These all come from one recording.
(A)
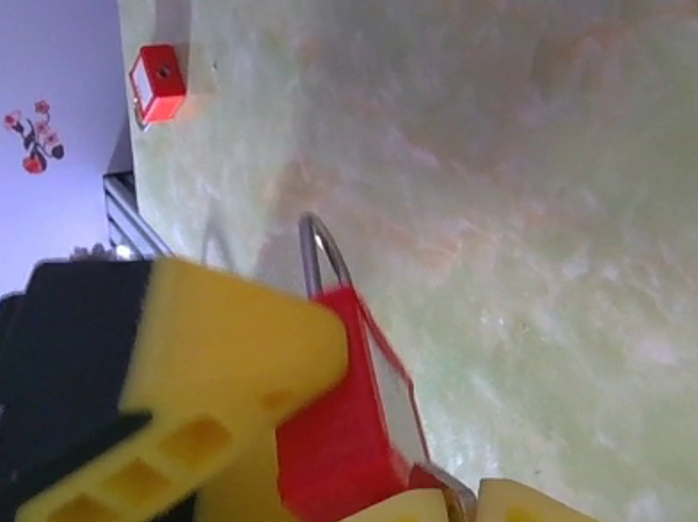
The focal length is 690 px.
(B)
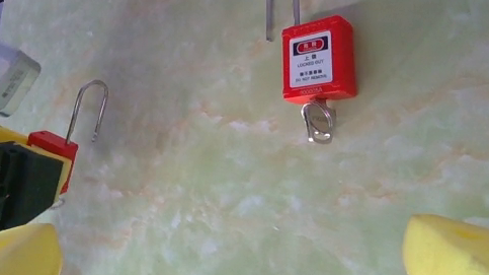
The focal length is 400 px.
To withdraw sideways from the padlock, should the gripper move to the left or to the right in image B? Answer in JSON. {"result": "left"}
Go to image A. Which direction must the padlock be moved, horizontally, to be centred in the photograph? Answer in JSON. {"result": "right"}
